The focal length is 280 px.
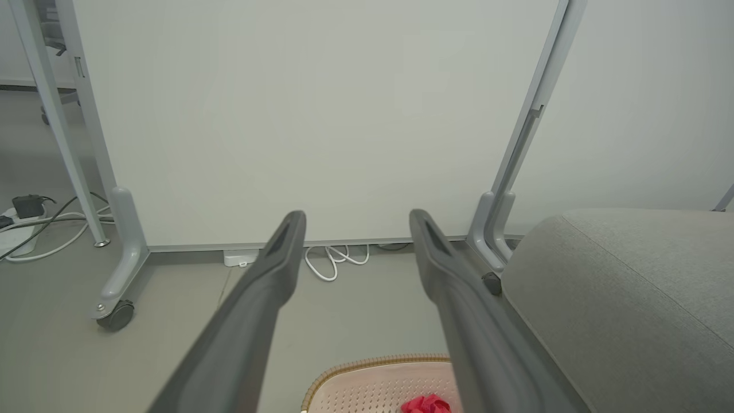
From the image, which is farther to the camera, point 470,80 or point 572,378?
point 470,80

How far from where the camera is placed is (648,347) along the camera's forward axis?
0.360 m

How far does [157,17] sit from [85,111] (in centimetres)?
23.9

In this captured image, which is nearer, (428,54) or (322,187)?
(428,54)

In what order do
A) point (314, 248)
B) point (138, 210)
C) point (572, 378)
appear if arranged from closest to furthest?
point (572, 378), point (138, 210), point (314, 248)

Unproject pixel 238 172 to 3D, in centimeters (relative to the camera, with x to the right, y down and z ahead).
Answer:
(-29.9, -6.2, 64.8)

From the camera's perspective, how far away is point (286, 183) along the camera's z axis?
27.06 inches

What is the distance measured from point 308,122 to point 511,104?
0.516m

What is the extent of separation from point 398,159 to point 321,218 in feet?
0.845

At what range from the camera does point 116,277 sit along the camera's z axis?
59.2cm

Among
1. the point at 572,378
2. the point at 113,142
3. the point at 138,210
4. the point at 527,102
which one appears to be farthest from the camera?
the point at 527,102

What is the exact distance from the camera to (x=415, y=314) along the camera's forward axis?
2.339 ft

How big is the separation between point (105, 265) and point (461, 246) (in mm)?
1053

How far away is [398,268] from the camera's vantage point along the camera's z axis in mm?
852

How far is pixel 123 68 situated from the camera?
503 millimetres

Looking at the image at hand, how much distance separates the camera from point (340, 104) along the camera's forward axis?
2.046ft

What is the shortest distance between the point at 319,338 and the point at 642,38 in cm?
109.2

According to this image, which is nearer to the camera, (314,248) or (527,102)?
(527,102)

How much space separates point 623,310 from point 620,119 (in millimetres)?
668

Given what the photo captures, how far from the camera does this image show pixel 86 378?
1.570ft

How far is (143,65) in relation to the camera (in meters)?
0.508

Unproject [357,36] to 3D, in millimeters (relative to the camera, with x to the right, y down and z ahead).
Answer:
(-20, -331, 565)

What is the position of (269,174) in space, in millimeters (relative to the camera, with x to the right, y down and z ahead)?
(-234, -59, 667)
